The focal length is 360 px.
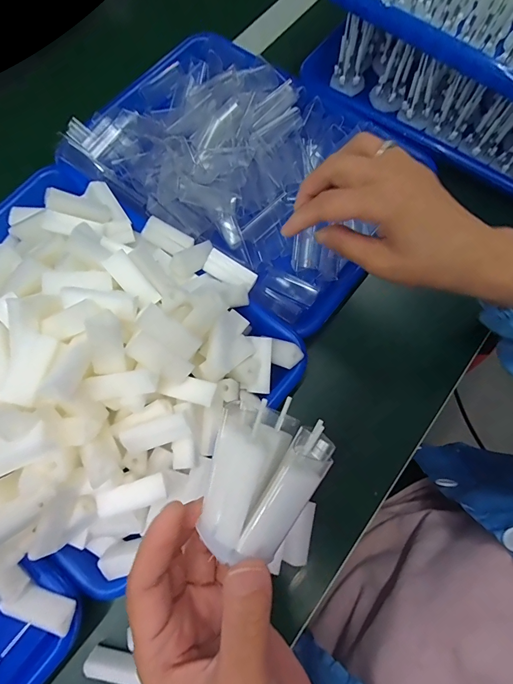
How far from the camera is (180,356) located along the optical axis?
252 mm

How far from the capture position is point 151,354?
0.247m

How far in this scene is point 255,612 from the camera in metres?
0.151

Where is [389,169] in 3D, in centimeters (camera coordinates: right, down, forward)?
(8.3, -10.8, 22.6)

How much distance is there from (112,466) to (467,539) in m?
0.268

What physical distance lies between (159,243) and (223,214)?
76 mm

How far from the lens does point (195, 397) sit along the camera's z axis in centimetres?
26.1

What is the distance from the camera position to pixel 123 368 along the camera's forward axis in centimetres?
24.4

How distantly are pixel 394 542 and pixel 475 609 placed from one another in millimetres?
121

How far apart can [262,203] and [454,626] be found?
1.177 feet

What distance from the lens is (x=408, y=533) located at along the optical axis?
342 millimetres

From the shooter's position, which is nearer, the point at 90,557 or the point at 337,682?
the point at 337,682

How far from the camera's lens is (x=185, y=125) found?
0.352m

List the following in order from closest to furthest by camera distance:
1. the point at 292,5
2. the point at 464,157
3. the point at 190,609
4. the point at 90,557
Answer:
the point at 190,609, the point at 90,557, the point at 464,157, the point at 292,5

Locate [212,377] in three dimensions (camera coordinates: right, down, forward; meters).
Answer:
(-0.033, 0.027, 0.272)

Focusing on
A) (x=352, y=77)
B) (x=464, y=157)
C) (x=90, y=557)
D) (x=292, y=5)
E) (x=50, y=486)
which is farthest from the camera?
(x=292, y=5)

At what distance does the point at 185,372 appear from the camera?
0.257m

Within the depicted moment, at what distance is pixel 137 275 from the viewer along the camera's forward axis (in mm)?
268

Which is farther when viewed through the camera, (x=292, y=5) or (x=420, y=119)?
(x=292, y=5)

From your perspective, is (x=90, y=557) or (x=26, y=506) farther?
(x=90, y=557)

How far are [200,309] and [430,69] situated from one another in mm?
337

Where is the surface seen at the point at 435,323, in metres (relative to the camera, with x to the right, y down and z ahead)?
(0.172, -0.018, 0.349)
